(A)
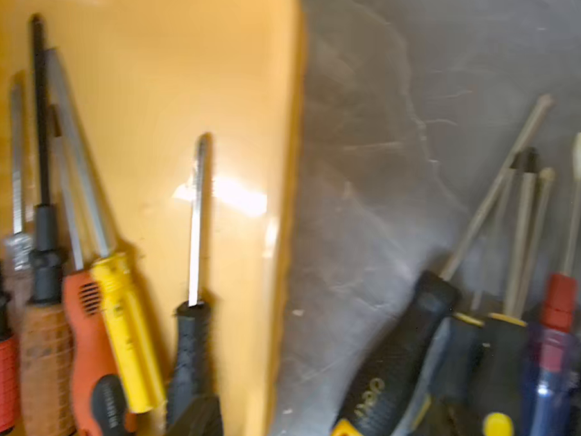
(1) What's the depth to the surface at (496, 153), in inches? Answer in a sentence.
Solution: The depth of the surface at (496, 153) is 8.1 inches.
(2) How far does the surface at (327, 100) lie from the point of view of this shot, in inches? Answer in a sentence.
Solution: The depth of the surface at (327, 100) is 8.8 inches.
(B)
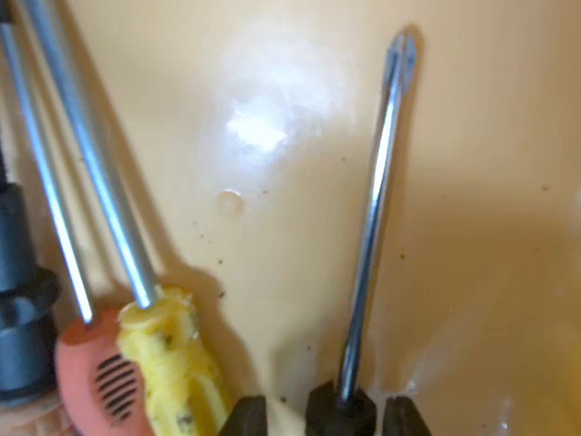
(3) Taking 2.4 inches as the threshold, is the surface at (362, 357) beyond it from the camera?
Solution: Yes.
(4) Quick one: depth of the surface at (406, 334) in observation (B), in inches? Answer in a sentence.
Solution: The range from the camera to the surface at (406, 334) in observation (B) is 4.0 inches.
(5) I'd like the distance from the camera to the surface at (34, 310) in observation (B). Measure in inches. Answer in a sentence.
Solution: Relative to the camera, the surface at (34, 310) in observation (B) sits at a depth of 3.8 inches.
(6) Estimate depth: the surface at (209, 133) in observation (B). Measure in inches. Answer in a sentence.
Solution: The camera sees the surface at (209, 133) in observation (B) at a depth of 3.6 inches.
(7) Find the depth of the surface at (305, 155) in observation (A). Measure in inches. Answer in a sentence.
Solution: From the lens, the surface at (305, 155) in observation (A) is about 8.8 inches away.
